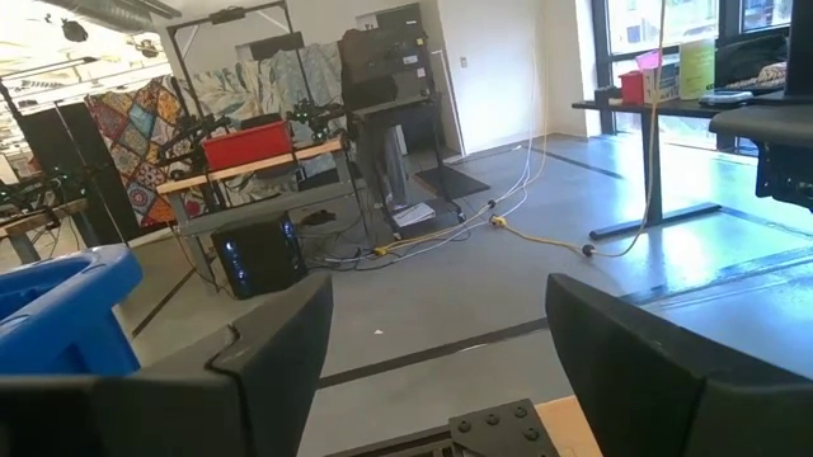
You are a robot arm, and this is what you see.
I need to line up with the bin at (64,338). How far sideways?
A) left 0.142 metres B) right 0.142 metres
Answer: A
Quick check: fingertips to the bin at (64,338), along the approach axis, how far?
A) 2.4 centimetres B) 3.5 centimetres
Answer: B
